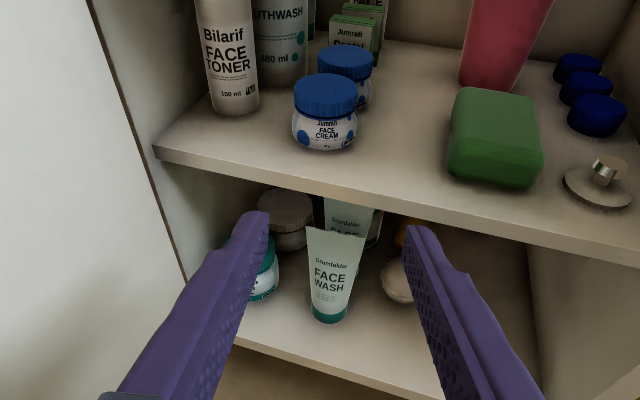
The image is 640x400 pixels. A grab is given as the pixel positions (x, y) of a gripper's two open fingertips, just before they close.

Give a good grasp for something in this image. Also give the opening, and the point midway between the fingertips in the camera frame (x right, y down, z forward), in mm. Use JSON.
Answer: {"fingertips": [[435, 132], [545, 168]], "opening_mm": 88, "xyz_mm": [137, -41, 318]}

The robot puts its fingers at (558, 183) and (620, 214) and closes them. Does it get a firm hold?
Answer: No

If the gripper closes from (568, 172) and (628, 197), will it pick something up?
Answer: Yes

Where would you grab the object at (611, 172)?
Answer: [[568, 171], [629, 198]]

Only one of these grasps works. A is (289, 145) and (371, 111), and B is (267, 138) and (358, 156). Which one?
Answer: A

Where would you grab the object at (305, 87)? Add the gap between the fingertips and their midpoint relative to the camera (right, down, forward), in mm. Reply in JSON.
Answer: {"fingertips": [[280, 119], [368, 122]], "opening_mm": 75, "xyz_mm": [4, -67, 330]}

